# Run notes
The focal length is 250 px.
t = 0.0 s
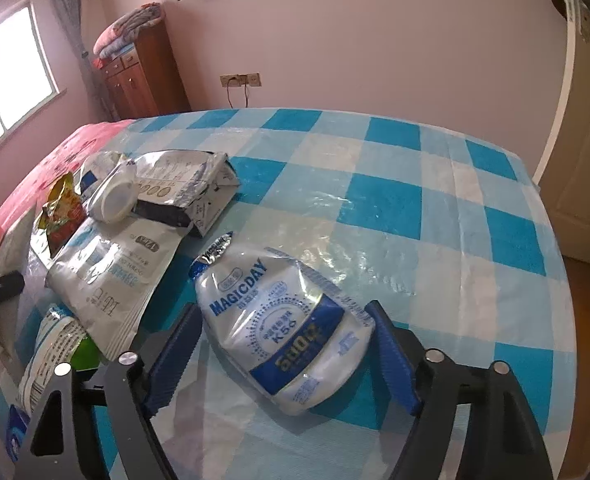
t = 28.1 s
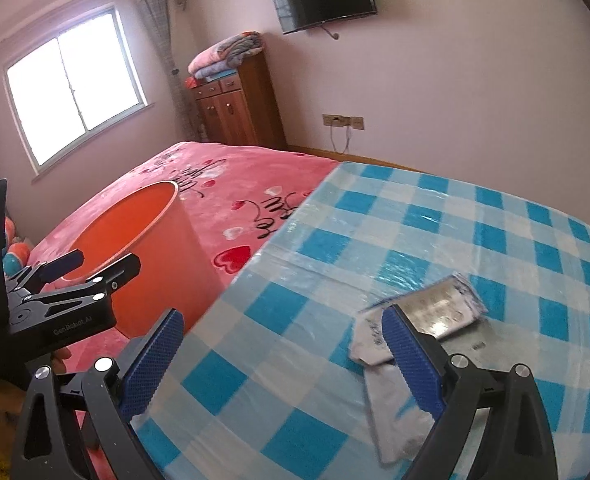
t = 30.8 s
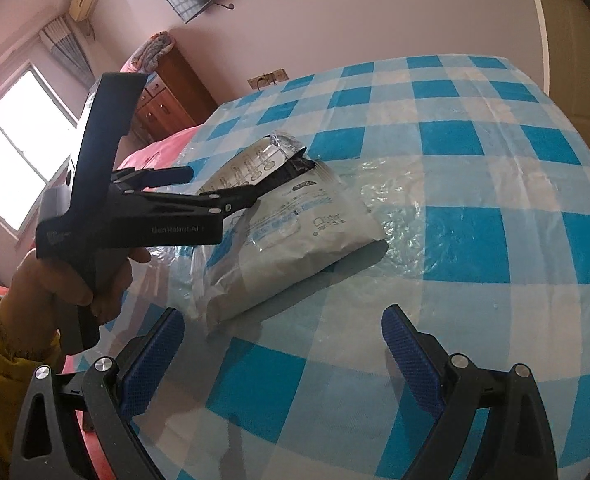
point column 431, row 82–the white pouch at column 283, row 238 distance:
28 centimeters
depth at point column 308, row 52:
122 centimeters
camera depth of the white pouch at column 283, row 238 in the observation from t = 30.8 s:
16 centimeters
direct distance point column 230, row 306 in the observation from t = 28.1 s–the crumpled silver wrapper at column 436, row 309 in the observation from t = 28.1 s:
23 centimeters
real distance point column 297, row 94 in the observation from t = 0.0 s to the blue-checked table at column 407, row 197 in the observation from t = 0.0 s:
138 centimeters
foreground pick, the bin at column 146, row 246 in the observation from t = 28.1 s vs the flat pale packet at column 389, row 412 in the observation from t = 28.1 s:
the flat pale packet
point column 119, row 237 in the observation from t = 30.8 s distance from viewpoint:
11 centimeters
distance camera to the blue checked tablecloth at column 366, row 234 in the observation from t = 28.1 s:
34 centimeters
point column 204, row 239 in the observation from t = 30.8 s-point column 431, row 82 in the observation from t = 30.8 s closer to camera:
point column 204, row 239 in the observation from t = 30.8 s
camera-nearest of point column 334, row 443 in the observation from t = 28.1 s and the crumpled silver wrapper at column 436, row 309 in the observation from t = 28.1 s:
point column 334, row 443 in the observation from t = 28.1 s
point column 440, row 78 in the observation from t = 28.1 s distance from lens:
97 centimeters
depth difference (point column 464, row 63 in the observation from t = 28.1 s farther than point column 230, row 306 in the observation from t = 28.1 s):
52 centimeters
